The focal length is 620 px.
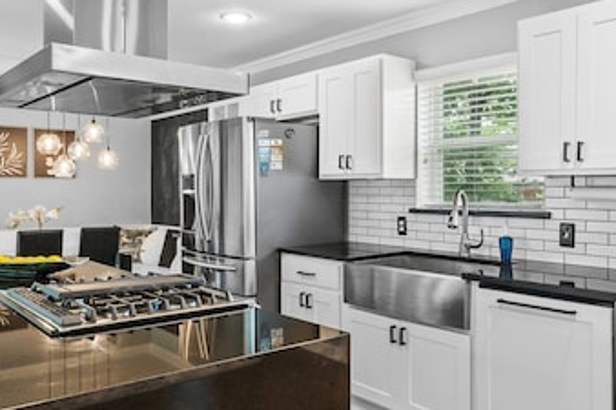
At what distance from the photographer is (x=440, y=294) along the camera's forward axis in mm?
3047

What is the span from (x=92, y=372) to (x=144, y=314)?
472 mm

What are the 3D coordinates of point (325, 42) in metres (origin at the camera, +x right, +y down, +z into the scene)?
(0.14, -1.26, 4.78)

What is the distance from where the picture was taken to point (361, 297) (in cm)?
350

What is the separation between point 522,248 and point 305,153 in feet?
5.31

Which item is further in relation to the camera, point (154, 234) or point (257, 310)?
point (154, 234)

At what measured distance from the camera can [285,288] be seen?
4107 millimetres

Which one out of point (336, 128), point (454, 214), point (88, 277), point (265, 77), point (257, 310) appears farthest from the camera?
point (265, 77)

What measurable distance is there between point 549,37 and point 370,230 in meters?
1.99

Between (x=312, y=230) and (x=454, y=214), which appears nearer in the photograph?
(x=454, y=214)

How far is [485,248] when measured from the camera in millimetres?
3634

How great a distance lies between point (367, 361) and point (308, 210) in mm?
1257

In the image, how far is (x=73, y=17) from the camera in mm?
2158

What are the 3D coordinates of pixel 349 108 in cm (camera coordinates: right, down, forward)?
(27, -64, 407)

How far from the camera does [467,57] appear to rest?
147 inches

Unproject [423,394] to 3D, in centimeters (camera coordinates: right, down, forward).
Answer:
(59, 96, 316)

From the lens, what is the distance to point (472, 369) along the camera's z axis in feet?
9.57

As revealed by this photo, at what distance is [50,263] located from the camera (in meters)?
2.79

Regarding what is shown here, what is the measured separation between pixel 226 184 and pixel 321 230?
0.77 metres

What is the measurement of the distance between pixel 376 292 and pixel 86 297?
5.85 feet

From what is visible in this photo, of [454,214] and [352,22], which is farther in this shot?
[352,22]

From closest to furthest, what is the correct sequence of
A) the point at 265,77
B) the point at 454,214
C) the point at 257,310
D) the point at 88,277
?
1. the point at 257,310
2. the point at 88,277
3. the point at 454,214
4. the point at 265,77

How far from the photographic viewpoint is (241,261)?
4058 mm
